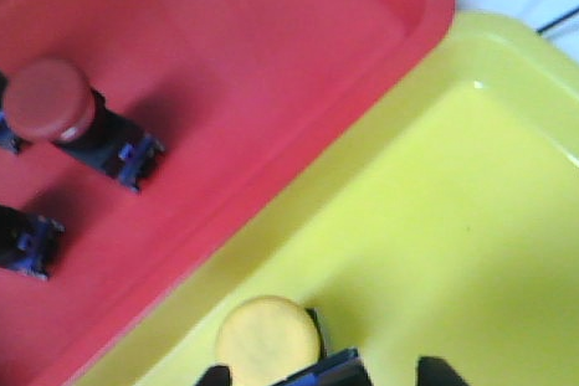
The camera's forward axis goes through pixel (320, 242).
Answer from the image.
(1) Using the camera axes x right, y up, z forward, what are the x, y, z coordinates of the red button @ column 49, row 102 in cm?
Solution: (-11.2, 5.8, 25.5)
